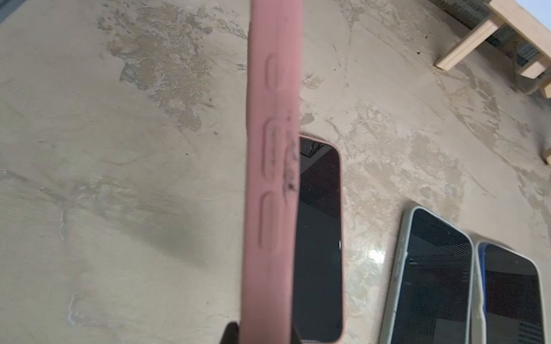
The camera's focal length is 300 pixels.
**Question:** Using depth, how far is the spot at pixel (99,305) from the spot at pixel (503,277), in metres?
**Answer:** 0.330 metres

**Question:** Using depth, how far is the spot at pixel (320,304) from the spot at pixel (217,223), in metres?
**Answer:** 0.090 metres

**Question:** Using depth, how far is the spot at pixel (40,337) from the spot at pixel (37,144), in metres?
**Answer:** 0.108 metres

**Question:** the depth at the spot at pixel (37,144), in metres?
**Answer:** 0.185 metres

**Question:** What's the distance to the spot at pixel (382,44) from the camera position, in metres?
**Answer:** 0.342 metres

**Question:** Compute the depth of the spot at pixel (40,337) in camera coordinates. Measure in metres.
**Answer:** 0.158 metres

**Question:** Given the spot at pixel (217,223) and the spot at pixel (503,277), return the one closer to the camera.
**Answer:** the spot at pixel (217,223)

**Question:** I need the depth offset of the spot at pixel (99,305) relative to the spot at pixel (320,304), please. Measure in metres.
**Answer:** -0.039 metres

